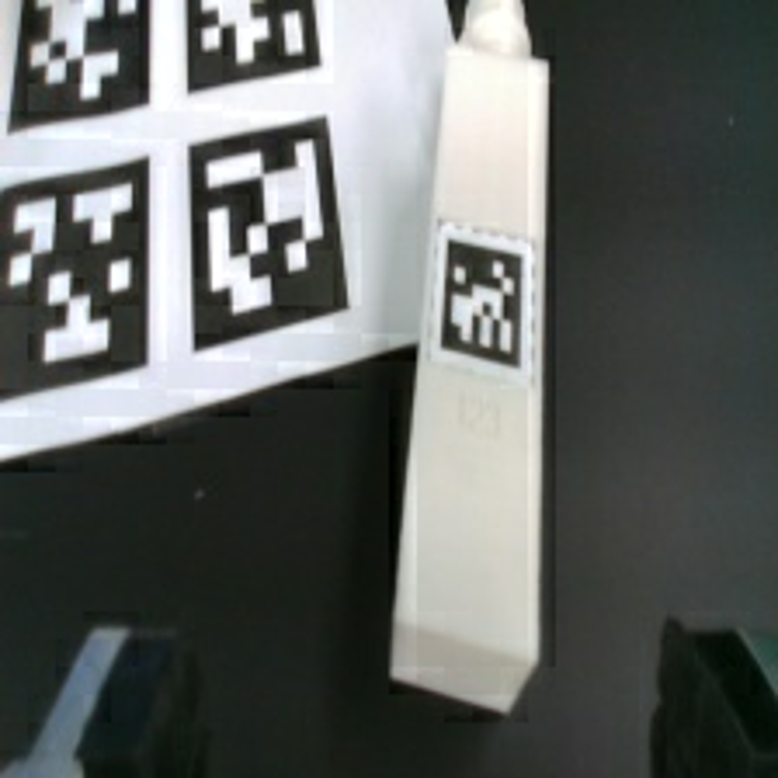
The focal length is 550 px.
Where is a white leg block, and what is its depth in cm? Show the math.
Pixel: (477, 383)
Endpoints: (417, 350), (542, 358)
Size in the image = sqrt((542 - 417)**2 + (358 - 350)**2) = 125 px
Actual size ~ 3.1 cm
Depth = focal length * actual size / size in the image = 550 * 3.1 / 125 = 13.6 cm
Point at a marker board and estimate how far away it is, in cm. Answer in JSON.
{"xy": [175, 210], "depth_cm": 18.3}
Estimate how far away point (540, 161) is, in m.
0.15
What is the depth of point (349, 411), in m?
0.16
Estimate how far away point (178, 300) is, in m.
0.17
